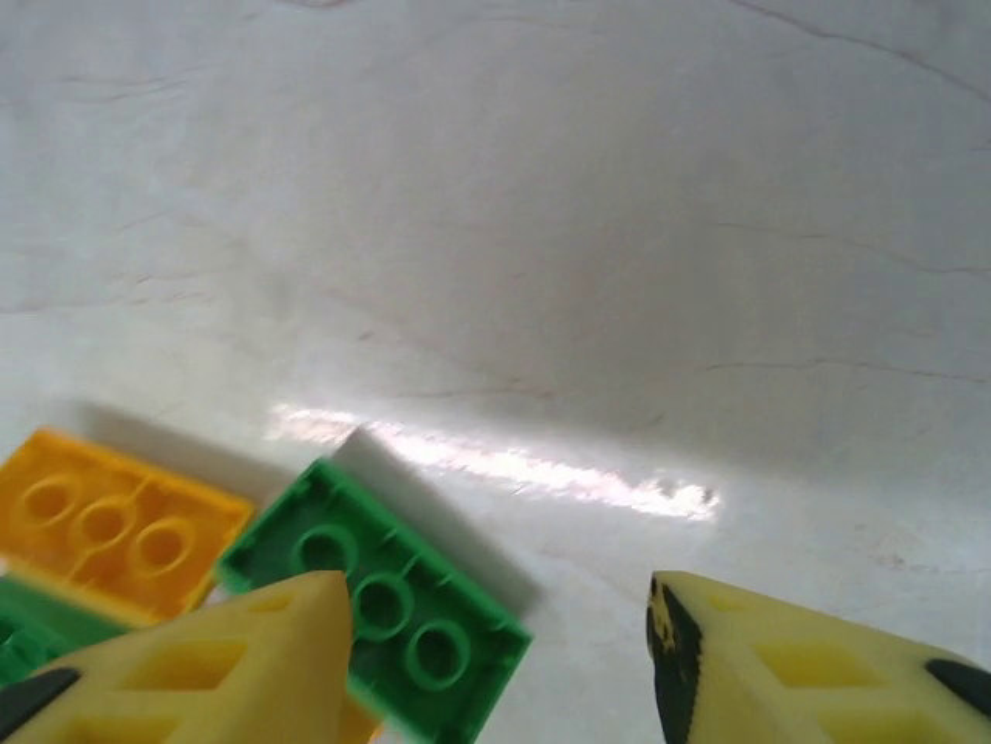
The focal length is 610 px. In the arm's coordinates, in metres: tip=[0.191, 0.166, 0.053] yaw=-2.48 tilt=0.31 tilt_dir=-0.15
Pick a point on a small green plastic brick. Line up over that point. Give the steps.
Small green plastic brick: pixel (438, 650)
Spot straight below the gripper: (541, 482)
Error right in the image ≈ -0.020 m
Error up in the image ≈ -0.036 m
Image right, in the arm's axes = (cos(yaw), sin(yaw)) = (cos(-2.48), sin(-2.48)) = (-0.789, -0.614)
Image up, in the arm's axes = (-sin(yaw), cos(yaw)) = (0.614, -0.789)
Move = error right × image right + error up × image up = -0.020 × (-0.789, -0.614) + (-0.036) × (0.614, -0.789) = (-0.006, 0.041) m
New position = tip + move = (0.191, 0.166) + (-0.006, 0.041) = (0.185, 0.207) m
Distance to move = √((-0.006)² + 0.041²) = 0.041 m
Lined up already (within 0.02 m)? 0.041 ≥ 0.02, so no
